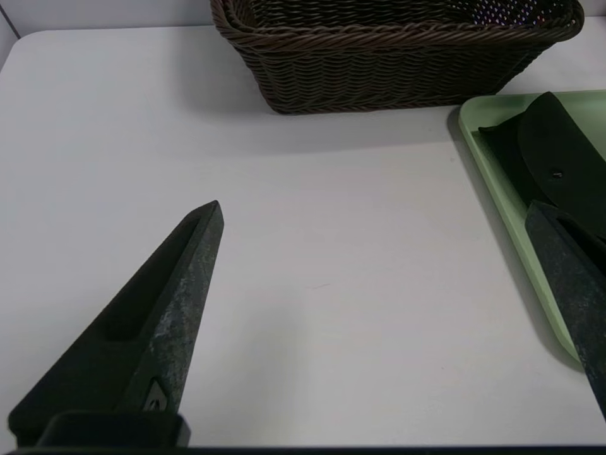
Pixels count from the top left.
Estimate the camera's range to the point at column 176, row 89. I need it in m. 0.403 meters.
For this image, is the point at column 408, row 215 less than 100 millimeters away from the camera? No.
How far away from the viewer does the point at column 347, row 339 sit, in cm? 26.3 centimeters.
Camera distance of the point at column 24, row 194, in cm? 33.3 centimeters.
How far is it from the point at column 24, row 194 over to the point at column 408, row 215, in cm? 30.0 centimeters.
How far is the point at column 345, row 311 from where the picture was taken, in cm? 27.4 centimeters.
